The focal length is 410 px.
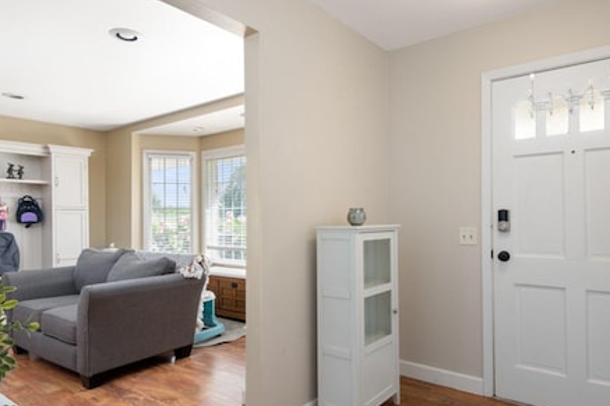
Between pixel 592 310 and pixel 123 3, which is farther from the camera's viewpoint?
pixel 123 3

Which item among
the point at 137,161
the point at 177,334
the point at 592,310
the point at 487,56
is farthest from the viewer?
the point at 137,161

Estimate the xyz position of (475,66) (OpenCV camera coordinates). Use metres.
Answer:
(1.18, -0.94, 2.79)

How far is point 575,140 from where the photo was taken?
7.79ft

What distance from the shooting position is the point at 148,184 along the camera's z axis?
6246mm

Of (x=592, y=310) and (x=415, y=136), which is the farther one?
(x=415, y=136)

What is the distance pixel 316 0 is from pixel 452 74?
109 centimetres

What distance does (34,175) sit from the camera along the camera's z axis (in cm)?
595

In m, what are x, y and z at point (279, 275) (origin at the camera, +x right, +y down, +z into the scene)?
(-0.13, 0.41, 2.32)

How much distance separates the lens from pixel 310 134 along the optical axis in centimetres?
255

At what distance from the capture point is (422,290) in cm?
301

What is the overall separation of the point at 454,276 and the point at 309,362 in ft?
3.90

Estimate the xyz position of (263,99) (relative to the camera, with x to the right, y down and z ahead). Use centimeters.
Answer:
(-22, -55, 225)

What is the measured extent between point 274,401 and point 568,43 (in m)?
2.73

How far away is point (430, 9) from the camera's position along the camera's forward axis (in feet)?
8.56

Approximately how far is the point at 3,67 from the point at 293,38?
2.99 m

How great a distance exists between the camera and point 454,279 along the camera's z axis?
2.84m

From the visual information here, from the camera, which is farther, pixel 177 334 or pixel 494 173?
pixel 177 334

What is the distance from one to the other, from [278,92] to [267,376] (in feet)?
5.10

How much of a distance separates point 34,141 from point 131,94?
218 cm

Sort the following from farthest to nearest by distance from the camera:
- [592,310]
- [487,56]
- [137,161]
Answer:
[137,161] > [487,56] > [592,310]

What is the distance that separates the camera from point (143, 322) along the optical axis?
3367 millimetres

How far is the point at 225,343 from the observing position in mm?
4137
